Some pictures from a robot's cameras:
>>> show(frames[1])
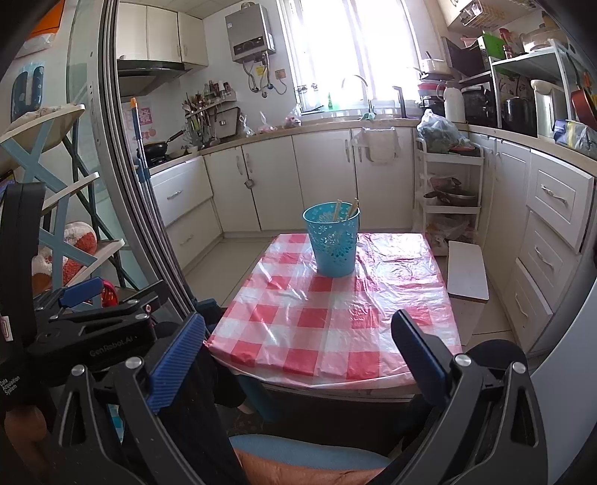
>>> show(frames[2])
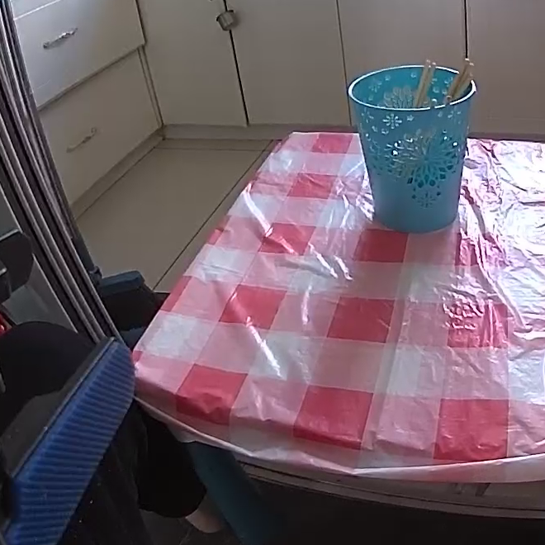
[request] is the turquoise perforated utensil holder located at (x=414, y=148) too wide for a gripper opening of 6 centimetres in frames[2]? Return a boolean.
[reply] True
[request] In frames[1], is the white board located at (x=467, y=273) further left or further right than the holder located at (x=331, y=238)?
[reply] Right
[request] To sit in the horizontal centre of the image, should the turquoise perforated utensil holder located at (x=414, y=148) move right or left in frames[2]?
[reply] Left
